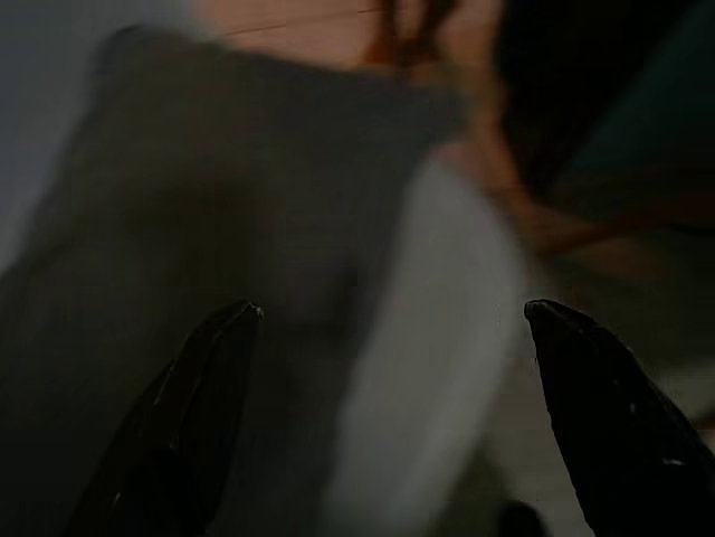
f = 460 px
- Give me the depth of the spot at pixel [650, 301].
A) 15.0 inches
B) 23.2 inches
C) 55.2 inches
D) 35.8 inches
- D) 35.8 inches
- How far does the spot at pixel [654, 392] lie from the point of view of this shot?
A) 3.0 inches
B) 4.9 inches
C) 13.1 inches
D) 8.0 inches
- A) 3.0 inches
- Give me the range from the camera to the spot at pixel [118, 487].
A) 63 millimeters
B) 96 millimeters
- A) 63 millimeters
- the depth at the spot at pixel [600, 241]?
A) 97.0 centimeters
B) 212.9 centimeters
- A) 97.0 centimeters
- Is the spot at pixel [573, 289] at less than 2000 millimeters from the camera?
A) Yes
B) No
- A) Yes
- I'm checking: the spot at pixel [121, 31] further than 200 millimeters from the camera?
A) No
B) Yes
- B) Yes
